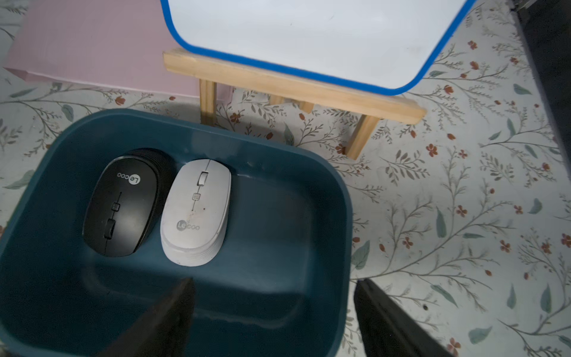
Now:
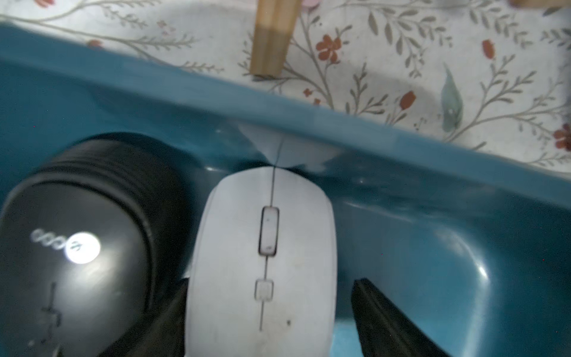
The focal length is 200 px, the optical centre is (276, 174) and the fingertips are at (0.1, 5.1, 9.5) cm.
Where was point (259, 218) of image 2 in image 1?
[199, 174]
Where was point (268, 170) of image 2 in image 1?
[207, 160]
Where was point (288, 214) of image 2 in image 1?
[211, 173]
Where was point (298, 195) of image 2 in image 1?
[217, 169]
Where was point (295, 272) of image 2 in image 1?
[212, 191]
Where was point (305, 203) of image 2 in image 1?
[219, 169]
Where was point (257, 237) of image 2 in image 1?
[197, 180]
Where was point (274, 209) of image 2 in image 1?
[206, 172]
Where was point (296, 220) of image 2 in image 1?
[214, 174]
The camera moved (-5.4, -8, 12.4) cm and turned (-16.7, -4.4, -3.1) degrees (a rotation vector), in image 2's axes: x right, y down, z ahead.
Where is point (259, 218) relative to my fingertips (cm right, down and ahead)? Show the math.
Match in image 1: (199, 174)
Lens distortion: small
With the camera's turn undone = (199, 174) rotated by (16.7, 4.4, 3.1) degrees = (215, 111)
Disparity in y = 111 - 218 = -107 px
Pixels from centre = 111 - 174 = -63 px
Depth = (focal length × move down - pixels from centre × move ahead) / disparity = (200 × (-8) - (-63) × 12.4) / (-107) = (-1600 - (-781.2)) / (-107) = -818.8 / (-107) = 7.7 cm
Right of the camera = (x - centre x) × depth / focal length = (259 - 276) × 7.7 / 200 = -0.7 cm
Down from the camera = (y - centre y) × depth / focal length = (218 - 174) × 7.7 / 200 = 1.7 cm
Offset = (right, down, depth) - fingertips = (-0.7, 1.7, 7.7) - (0.1, 5.1, 9.5) = (-0.8, -3.4, -1.8) cm
Between the fingers? no
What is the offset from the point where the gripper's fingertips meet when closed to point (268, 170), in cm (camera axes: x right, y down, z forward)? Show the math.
Match in image 1: (207, 160)
Lens distortion: small
With the camera's turn undone = (207, 160) rotated by (16.7, 4.4, 3.1) degrees = (222, 96)
Disparity in y = 96 - 170 = -74 px
Pixels from centre = 96 - 174 = -78 px
Depth = (focal length × move down - pixels from centre × move ahead) / disparity = (200 × (-8) - (-78) × 12.4) / (-74) = (-1600 - (-967.2)) / (-74) = -632.8 / (-74) = 8.6 cm
Right of the camera = (x - centre x) × depth / focal length = (268 - 276) × 8.6 / 200 = -0.3 cm
Down from the camera = (y - centre y) × depth / focal length = (170 - 174) × 8.6 / 200 = -0.2 cm
Offset = (right, down, depth) - fingertips = (-0.3, -0.2, 8.6) - (0.1, 5.1, 9.5) = (-0.4, -5.3, -0.9) cm
Between the fingers? no
